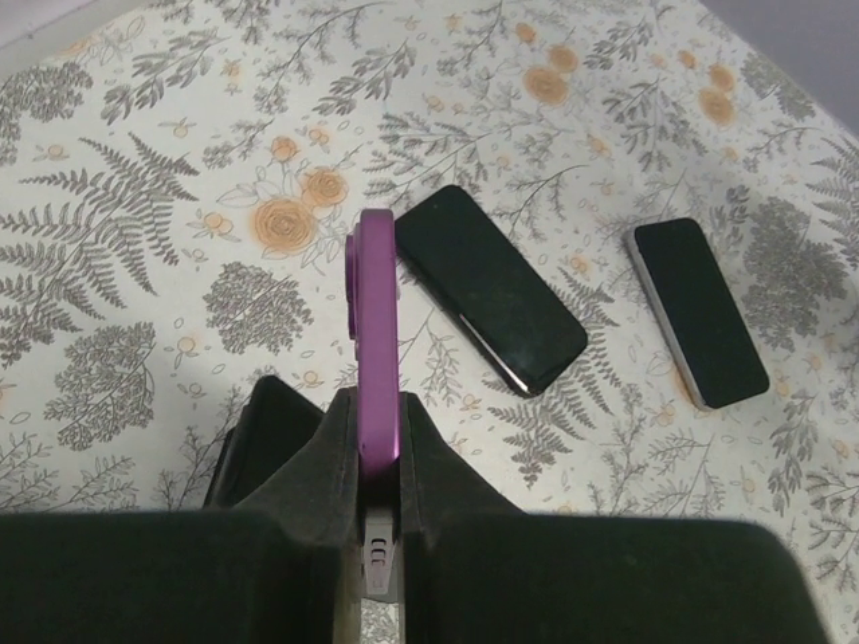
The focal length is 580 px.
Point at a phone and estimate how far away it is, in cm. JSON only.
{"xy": [462, 258], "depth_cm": 38.6}
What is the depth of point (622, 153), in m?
0.476
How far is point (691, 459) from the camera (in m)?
0.394
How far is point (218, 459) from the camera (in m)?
0.310
